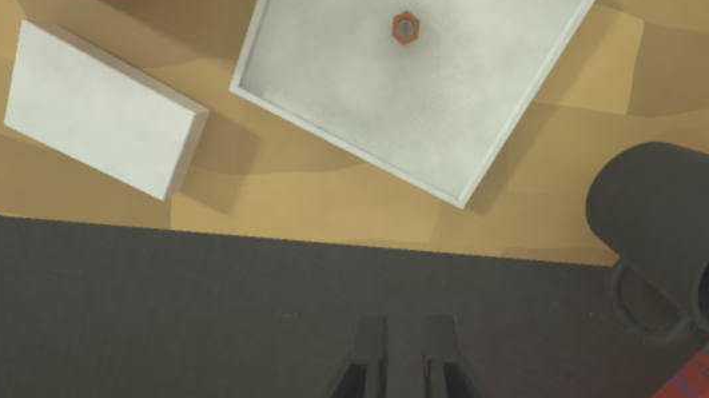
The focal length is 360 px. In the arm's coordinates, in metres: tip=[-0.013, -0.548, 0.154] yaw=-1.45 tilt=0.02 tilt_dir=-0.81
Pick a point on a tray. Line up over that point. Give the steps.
Tray: pixel (431, 83)
Spot straight below the gripper: (400, 182)
Offset right in the image ≈ 0.021 m
Offset up in the image ≈ 0.069 m
Image right, in the arm's axes = (cos(yaw), sin(yaw)) = (cos(-1.45), sin(-1.45)) = (0.121, -0.993)
Image up, in the arm's axes = (-sin(yaw), cos(yaw)) = (0.993, 0.121)
Move = offset right × image right + offset up × image up = 0.021 × (0.121, -0.993) + 0.069 × (0.993, 0.121) = (0.071, -0.013) m
Goal = tip + move = (-0.013, -0.548) + (0.071, -0.013) = (0.058, -0.561) m
Distance to move = √(0.071² + (-0.013)²) = 0.072 m
Lined up before moving (within 0.02 m)? 0.072 ≥ 0.02, so no
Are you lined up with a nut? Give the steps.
Nut: pixel (414, 23)
Spot straight below the gripper: (400, 182)
Offset right in the image ≈ 0.008 m
Offset up in the image ≈ 0.103 m
Image right, in the arm's axes = (cos(yaw), sin(yaw)) = (cos(-1.45), sin(-1.45)) = (0.121, -0.993)
Image up, in the arm's axes = (-sin(yaw), cos(yaw)) = (0.993, 0.121)
Move = offset right × image right + offset up × image up = 0.008 × (0.121, -0.993) + 0.103 × (0.993, 0.121) = (0.103, 0.005) m
Goal = tip + move = (-0.013, -0.548) + (0.103, 0.005) = (0.090, -0.543) m
Distance to move = √(0.103² + 0.005²) = 0.103 m
Lined up (within 0.02 m)? 0.103 ≥ 0.02, so no
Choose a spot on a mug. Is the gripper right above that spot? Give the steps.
Mug: pixel (689, 221)
Spot straight below the gripper: (400, 182)
Offset right in the image ≈ 0.148 m
Offset up in the image ≈ 0.007 m, after correcting for the viewing angle (in raw pixels, the point is below the landing spot)
Image right, in the arm's axes = (cos(yaw), sin(yaw)) = (cos(-1.45), sin(-1.45)) = (0.121, -0.993)
Image up, in the arm's axes = (-sin(yaw), cos(yaw)) = (0.993, 0.121)
Move = offset right × image right + offset up × image up = 0.148 × (0.121, -0.993) + 0.007 × (0.993, 0.121) = (0.025, -0.146) m
Goal = tip + move = (-0.013, -0.548) + (0.025, -0.146) = (0.012, -0.694) m
Distance to move = √(0.025² + (-0.146)²) = 0.148 m
Lined up (within 0.02 m)? 0.148 ≥ 0.02, so no
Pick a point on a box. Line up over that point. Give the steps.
Box: pixel (102, 110)
Spot straight below the gripper: (400, 182)
Offset right in the image ≈ -0.183 m
Offset up in the image ≈ 0.053 m
Image right, in the arm's axes = (cos(yaw), sin(yaw)) = (cos(-1.45), sin(-1.45)) = (0.121, -0.993)
Image up, in the arm's axes = (-sin(yaw), cos(yaw)) = (0.993, 0.121)
Move = offset right × image right + offset up × image up = -0.183 × (0.121, -0.993) + 0.053 × (0.993, 0.121) = (0.030, 0.188) m
Goal = tip + move = (-0.013, -0.548) + (0.030, 0.188) = (0.017, -0.360) m
Distance to move = √(0.030² + 0.188²) = 0.190 m
Lined up before moving (within 0.02 m)? 0.190 ≥ 0.02, so no
